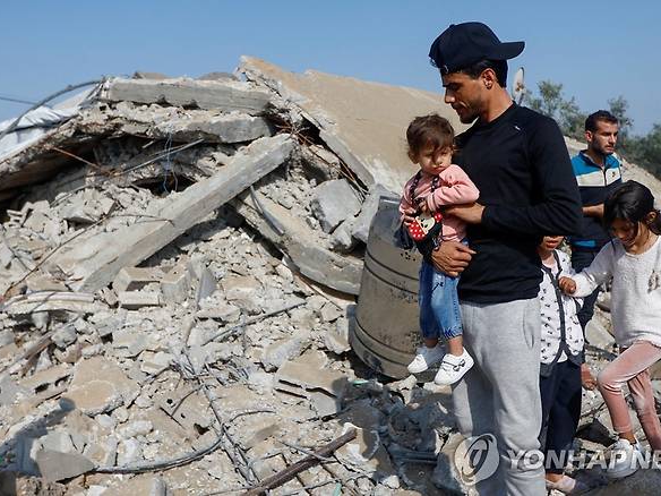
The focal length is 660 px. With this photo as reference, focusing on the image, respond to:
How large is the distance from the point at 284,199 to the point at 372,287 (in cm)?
175

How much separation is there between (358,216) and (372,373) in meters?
1.39

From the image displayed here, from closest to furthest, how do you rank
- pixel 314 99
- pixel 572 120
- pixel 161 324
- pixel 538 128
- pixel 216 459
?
pixel 538 128, pixel 216 459, pixel 161 324, pixel 314 99, pixel 572 120

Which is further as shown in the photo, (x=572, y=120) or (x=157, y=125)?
(x=572, y=120)

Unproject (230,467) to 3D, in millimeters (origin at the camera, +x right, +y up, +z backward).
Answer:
(-597, -1306, -3934)

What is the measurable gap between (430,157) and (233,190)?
3.51m

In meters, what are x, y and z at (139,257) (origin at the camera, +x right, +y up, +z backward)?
(-1.63, -0.08, -5.65)

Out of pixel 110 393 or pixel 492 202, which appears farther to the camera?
pixel 110 393

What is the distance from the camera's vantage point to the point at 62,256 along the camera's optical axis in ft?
18.8

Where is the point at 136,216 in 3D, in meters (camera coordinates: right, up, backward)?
(-1.75, 0.28, -5.97)

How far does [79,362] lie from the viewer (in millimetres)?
4890

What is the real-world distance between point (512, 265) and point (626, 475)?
1478 millimetres

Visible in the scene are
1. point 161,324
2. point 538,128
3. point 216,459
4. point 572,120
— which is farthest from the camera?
point 572,120

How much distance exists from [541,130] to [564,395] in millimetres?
1488

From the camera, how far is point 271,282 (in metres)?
5.75

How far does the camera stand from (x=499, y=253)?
2371 mm

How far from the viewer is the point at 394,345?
15.0ft

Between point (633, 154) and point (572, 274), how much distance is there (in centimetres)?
1703

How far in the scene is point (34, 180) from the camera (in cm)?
751

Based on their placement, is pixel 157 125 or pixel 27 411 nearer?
pixel 27 411

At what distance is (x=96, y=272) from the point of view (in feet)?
17.7

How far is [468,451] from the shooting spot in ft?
9.44

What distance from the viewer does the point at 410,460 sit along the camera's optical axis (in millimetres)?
3839
